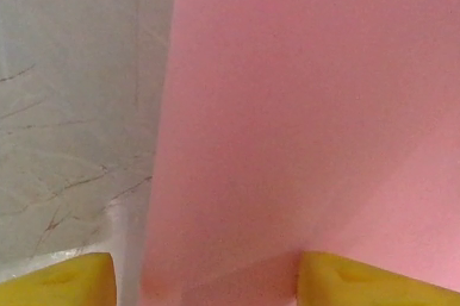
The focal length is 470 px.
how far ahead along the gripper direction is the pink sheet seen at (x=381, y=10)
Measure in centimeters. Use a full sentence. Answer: The along-axis distance from the fingertips to the pink sheet seen at (x=381, y=10) works out to 3.0 cm.
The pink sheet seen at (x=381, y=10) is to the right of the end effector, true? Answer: yes
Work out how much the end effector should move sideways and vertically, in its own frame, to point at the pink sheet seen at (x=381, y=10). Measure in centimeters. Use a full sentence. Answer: To center the pink sheet seen at (x=381, y=10) on the tool axis, the gripper moves 3.8 cm to the right and 4.6 cm up.
